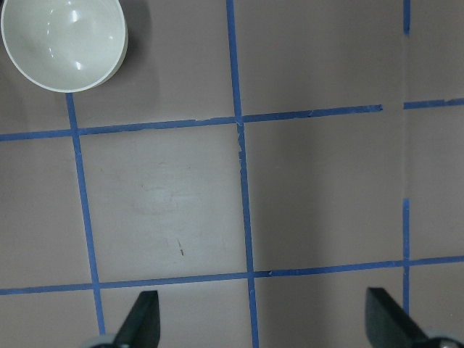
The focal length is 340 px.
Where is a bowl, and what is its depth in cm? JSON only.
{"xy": [67, 45], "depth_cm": 47.1}
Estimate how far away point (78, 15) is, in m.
0.466
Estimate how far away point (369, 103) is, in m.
0.484
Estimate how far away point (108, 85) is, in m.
0.483
